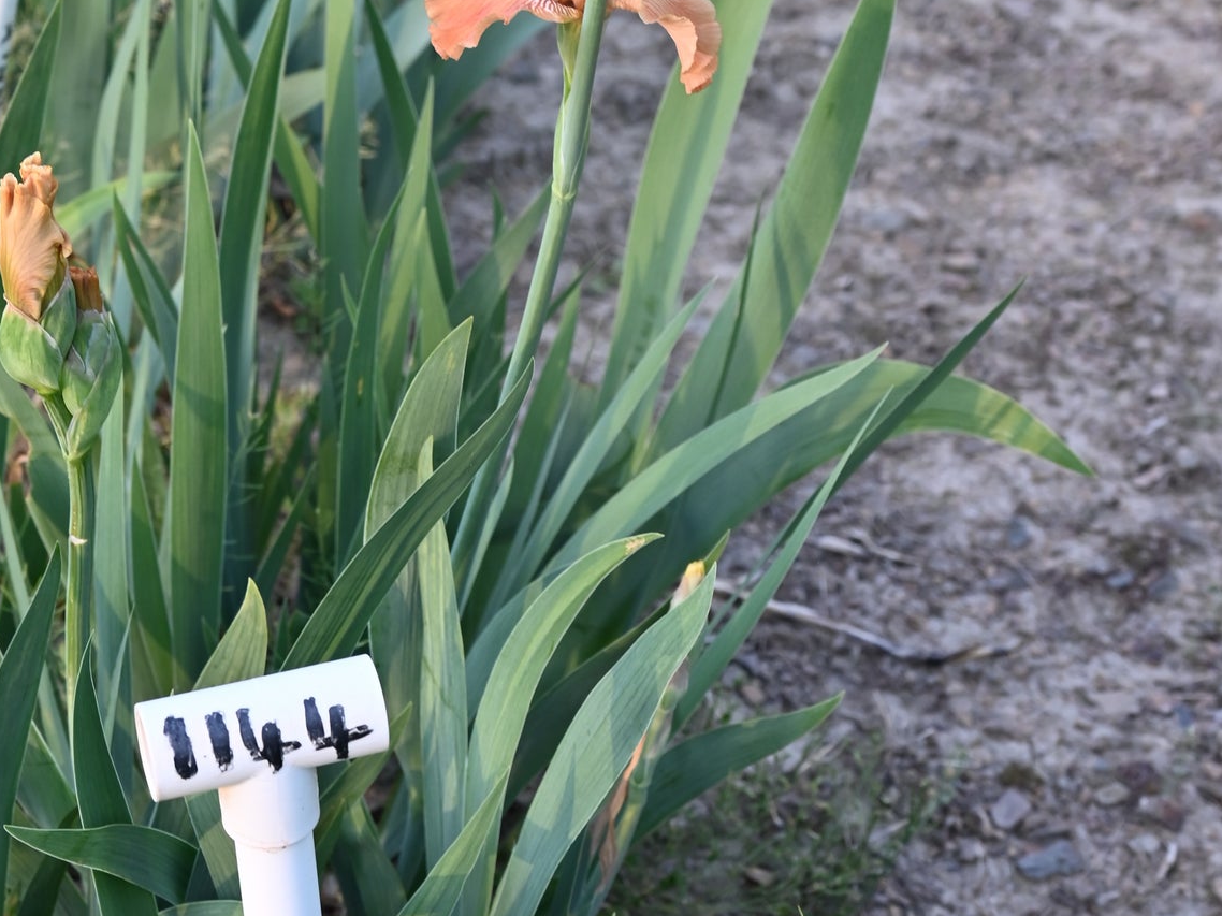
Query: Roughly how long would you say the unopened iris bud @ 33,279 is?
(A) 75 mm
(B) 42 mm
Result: (A)
